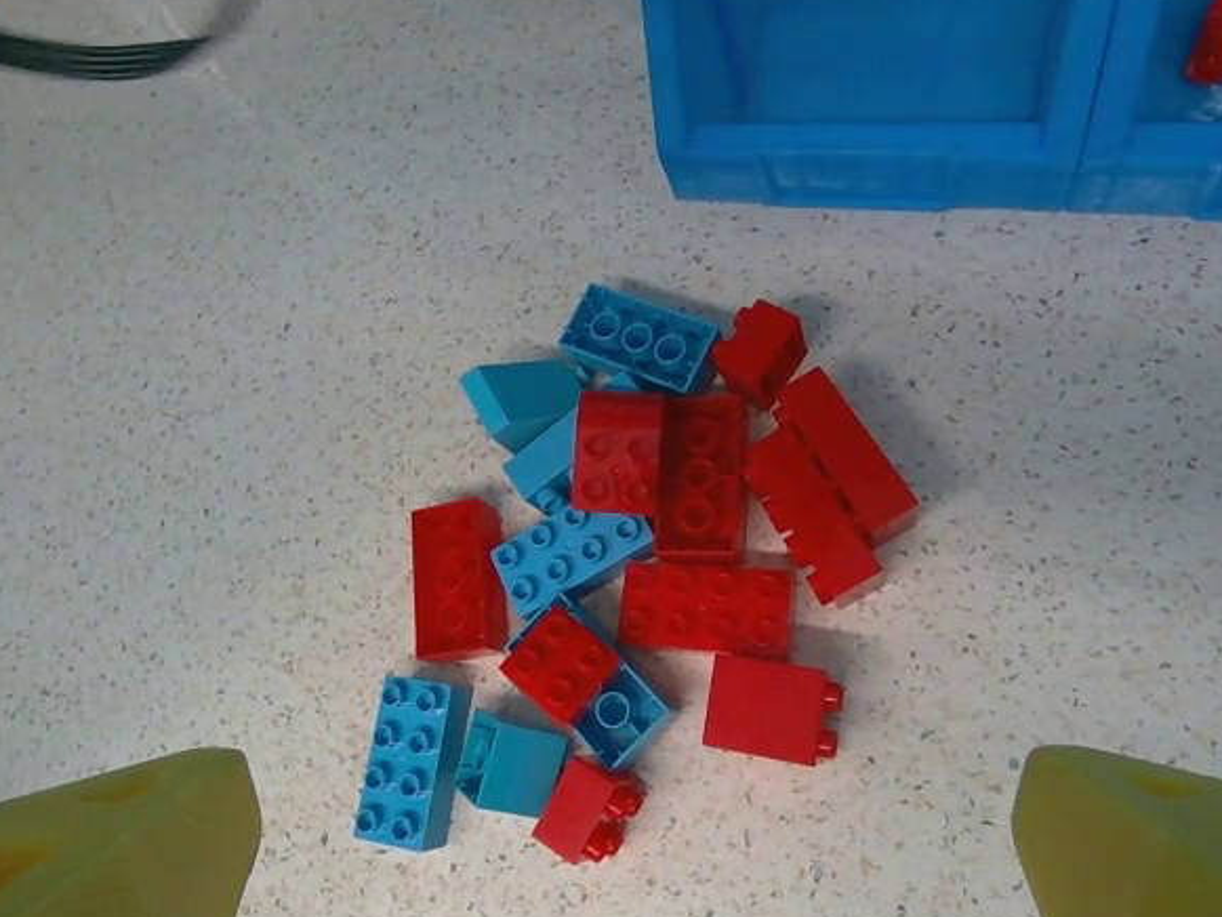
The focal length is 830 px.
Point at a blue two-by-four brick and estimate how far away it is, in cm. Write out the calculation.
Location: (423, 716)
Opposite edges: (398, 845), (430, 682)
Span in the image = sqrt((430 - 398)**2 + (845 - 682)**2) = 166 px
Actual span ~ 6.2 cm
Depth = focal length * actual span / span in the image = 830 * 6.2 / 166 = 31.0 cm
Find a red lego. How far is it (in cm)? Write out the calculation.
Location: (770, 707)
Opposite edges: (710, 700), (824, 718)
Span in the image = sqrt((824 - 710)**2 + (718 - 700)**2) = 115 px
Actual span ~ 3.8 cm
Depth = focal length * actual span / span in the image = 830 * 3.8 / 115 = 27.4 cm
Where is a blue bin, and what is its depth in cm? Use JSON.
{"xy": [808, 87], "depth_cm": 37.7}
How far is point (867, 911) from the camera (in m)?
0.277
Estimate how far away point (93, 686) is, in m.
0.406
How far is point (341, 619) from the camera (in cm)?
37.4
